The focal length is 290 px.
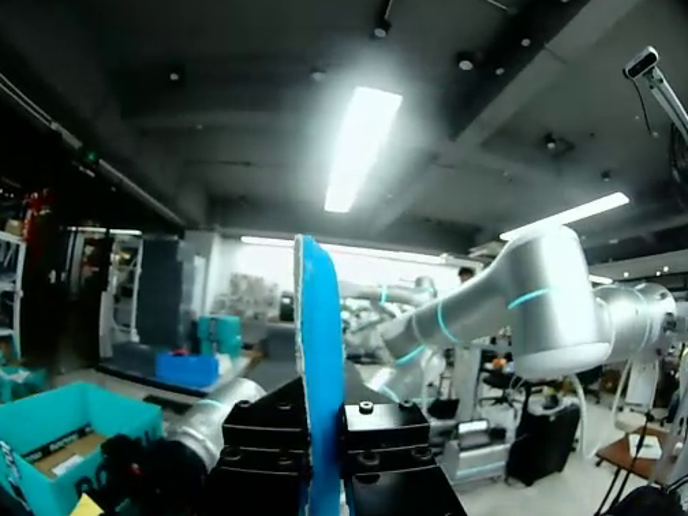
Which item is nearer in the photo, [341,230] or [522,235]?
[522,235]

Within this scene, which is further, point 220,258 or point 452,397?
point 220,258

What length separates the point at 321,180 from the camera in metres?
4.10

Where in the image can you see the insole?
[318,389]

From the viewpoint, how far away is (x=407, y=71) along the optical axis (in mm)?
2082

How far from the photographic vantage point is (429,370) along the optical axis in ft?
1.42

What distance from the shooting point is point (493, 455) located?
139.5 cm

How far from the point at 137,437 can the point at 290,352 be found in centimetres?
181.4

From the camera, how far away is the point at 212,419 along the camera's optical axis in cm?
30.2

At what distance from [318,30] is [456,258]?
4452 mm

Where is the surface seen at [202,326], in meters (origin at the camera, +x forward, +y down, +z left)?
(1.822, 0.480, 0.993)

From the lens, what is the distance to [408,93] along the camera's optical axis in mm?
2336

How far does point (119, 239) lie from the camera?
12.292 feet

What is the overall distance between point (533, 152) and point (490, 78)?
1518mm

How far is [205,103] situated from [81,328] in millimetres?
3751

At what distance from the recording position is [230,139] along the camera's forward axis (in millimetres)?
3280

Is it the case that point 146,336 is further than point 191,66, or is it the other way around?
point 191,66

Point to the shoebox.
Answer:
(55, 441)

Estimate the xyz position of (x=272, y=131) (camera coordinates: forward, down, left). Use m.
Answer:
(3.114, -1.505, 0.823)
